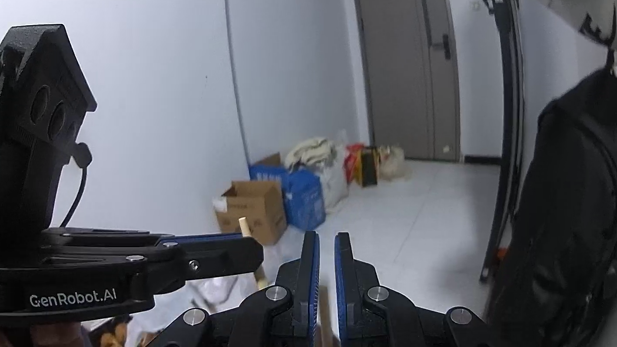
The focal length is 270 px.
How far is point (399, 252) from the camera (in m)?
1.120
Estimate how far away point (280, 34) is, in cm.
144.1
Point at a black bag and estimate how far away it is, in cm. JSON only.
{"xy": [529, 310], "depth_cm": 22.4}
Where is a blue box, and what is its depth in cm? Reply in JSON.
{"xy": [302, 189], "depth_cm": 127.3}
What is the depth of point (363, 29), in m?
2.181
